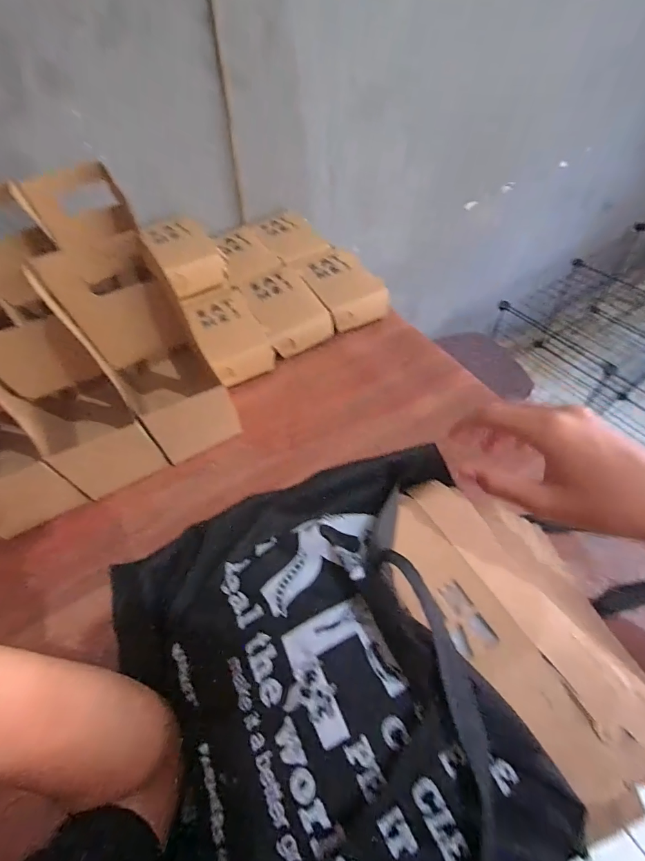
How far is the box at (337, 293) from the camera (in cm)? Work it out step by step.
Edges: (323, 253), (370, 323)
Physical span: about 13.0 cm
Apparent span = sqrt((370 - 323)^2 + (323 - 253)^2) = 84 px
Focal length: about 380 px
Distance from the camera = focal length * physical span / apparent span = 380 * 13.0 / 84 = 58.8 cm
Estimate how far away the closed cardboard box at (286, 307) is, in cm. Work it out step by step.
Edges: (266, 273), (311, 348)
Physical span: about 13.0 cm
Apparent span = sqrt((311 - 266)^2 + (348 - 273)^2) = 87 px
Distance from the camera = focal length * physical span / apparent span = 380 * 13.0 / 87 = 56.8 cm
